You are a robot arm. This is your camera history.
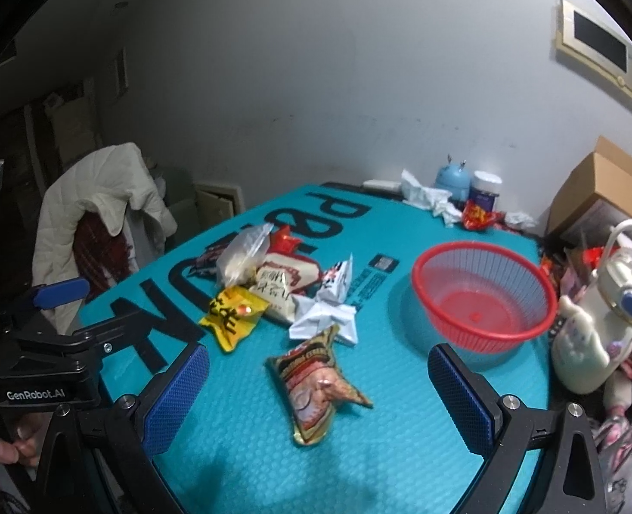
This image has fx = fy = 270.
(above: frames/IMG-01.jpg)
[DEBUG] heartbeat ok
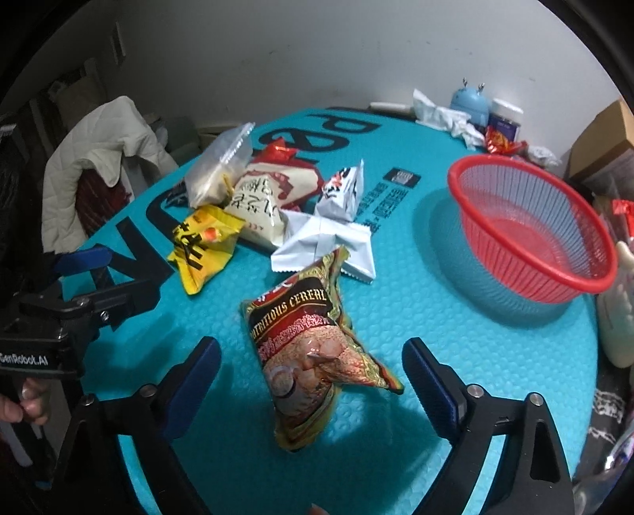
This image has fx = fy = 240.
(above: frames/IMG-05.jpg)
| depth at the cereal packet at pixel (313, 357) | 93 mm |
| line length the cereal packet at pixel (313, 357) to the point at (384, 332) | 70 mm |
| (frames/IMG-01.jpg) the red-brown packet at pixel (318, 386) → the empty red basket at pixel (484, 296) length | 264 mm |
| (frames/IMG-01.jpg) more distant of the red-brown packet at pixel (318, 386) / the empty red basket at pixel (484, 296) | the empty red basket |
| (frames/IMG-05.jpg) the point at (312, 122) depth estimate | 422 mm |
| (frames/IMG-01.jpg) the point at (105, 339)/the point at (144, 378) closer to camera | the point at (105, 339) |
